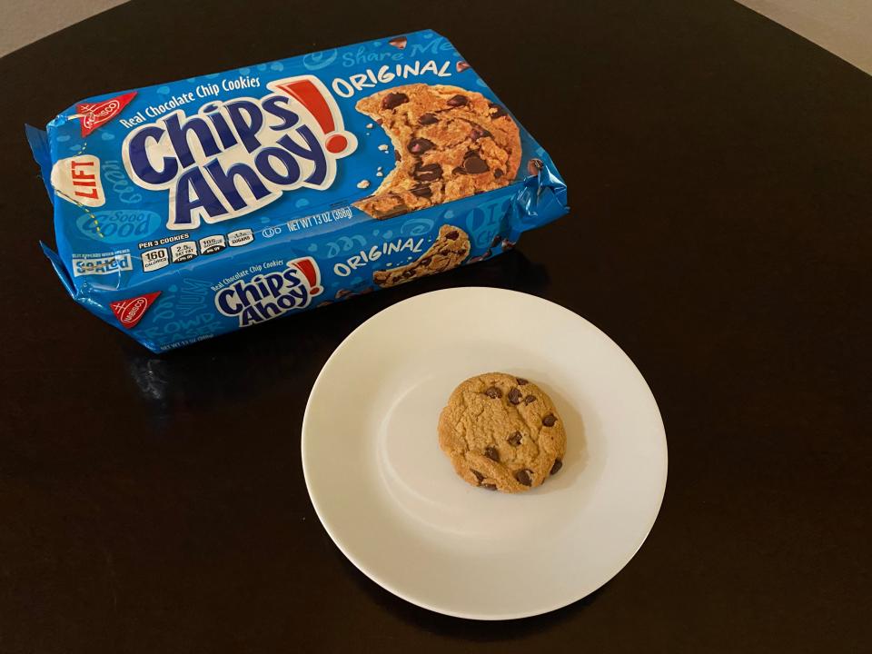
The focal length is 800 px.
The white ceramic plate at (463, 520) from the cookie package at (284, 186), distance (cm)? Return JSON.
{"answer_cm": 17.7}
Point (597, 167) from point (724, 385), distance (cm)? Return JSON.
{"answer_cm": 15.1}
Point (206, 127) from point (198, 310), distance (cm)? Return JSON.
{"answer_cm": 9.6}
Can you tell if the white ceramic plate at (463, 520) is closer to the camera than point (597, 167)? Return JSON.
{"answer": true}
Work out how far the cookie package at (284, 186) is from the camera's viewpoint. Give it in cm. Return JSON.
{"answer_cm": 38.6}
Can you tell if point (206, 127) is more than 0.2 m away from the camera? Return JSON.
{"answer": true}
